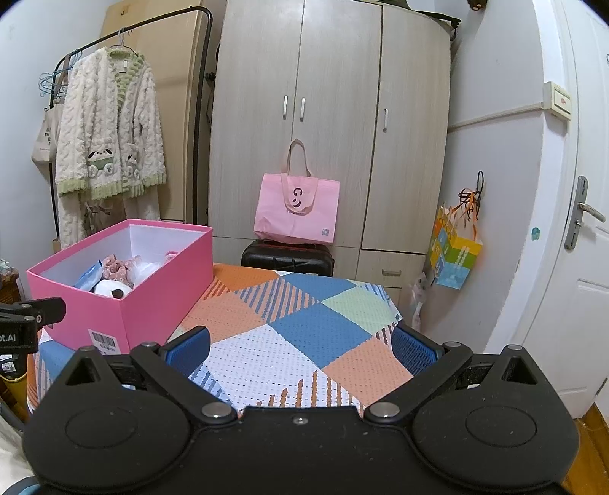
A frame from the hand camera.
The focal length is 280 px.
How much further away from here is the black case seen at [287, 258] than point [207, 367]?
74.0 centimeters
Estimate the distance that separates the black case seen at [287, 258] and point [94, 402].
102.2 centimeters
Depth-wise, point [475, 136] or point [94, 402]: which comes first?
point [94, 402]
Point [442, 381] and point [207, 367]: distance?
32.2 centimeters
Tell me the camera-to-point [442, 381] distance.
6.2 centimeters
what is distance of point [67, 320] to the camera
26.4 centimeters
